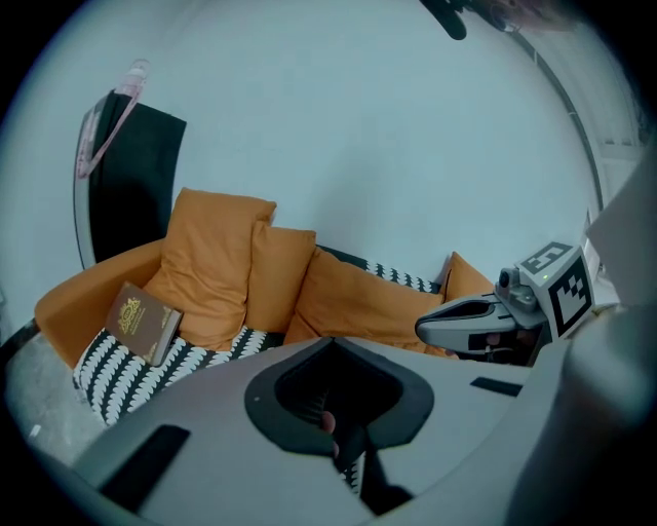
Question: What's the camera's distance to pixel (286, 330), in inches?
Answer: 18.6 in

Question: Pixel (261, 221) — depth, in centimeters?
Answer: 43.8 cm

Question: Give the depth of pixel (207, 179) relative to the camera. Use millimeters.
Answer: 485 mm

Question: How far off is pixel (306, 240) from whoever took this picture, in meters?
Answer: 0.450 m

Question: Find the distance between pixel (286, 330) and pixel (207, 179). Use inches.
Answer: 25.9 in

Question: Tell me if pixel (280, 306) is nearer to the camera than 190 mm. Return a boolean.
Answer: false

